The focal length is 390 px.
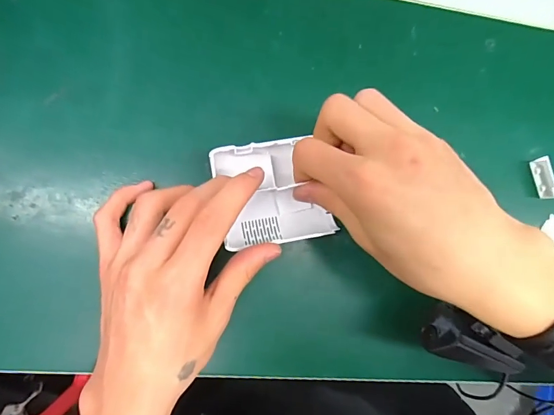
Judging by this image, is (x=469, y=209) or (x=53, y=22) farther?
(x=53, y=22)

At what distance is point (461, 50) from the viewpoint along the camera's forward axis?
0.32 meters

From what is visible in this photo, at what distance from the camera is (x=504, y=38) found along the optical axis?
0.33 metres

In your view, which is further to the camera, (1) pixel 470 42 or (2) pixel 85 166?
(1) pixel 470 42

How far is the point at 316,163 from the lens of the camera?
0.722 feet

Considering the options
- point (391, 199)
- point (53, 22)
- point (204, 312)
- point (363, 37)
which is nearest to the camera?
point (391, 199)

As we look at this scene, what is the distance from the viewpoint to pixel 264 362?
0.29m

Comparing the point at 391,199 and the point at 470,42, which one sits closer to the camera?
the point at 391,199

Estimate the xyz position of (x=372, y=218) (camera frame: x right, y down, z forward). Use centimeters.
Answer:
(4.9, 0.6, 20.1)

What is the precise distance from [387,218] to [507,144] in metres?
0.20

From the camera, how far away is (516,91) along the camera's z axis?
1.083 feet

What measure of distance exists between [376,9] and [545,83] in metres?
0.16

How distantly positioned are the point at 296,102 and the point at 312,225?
0.306 feet

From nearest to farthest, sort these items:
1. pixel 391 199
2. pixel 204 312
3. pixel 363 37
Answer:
pixel 391 199 < pixel 204 312 < pixel 363 37

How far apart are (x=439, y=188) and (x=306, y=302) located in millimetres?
156

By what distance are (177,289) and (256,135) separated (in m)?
0.13

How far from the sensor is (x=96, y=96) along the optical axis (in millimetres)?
262

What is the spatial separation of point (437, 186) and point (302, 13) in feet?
0.58

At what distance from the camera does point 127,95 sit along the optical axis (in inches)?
10.42

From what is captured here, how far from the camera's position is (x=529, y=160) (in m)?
0.33

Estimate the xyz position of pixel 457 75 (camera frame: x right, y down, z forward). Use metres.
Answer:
(0.147, -0.108, 0.321)

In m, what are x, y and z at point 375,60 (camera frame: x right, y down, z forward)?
(0.076, -0.114, 0.304)

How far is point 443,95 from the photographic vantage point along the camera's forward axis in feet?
1.04
